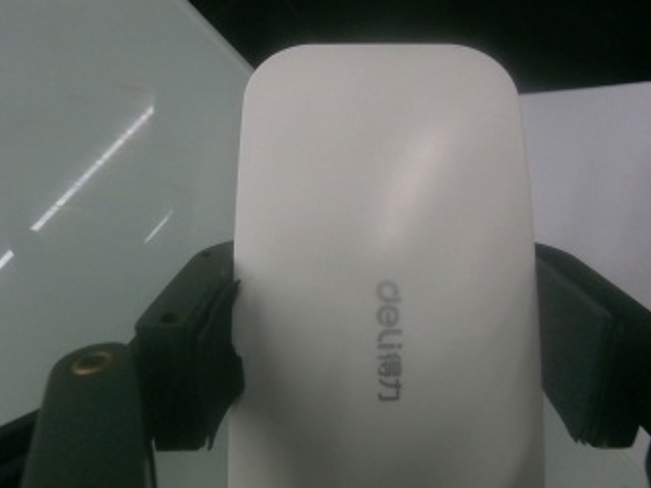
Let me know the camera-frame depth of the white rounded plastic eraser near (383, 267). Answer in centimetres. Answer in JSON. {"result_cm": 8.7}
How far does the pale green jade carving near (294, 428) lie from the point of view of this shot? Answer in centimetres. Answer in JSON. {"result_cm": null}
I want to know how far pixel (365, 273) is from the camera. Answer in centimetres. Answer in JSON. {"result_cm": 8.7}
